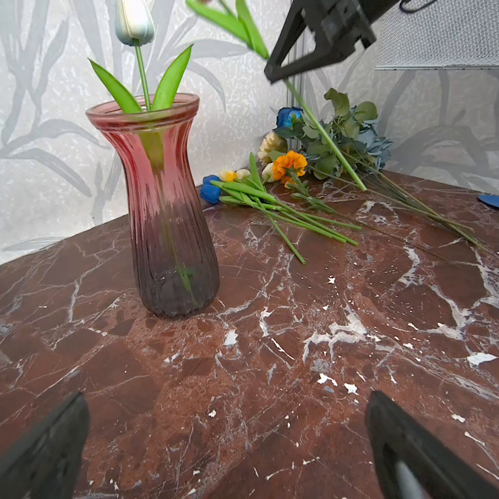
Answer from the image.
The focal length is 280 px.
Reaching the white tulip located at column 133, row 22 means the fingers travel 79 millimeters left, 145 millimeters up and 248 millimeters forward.
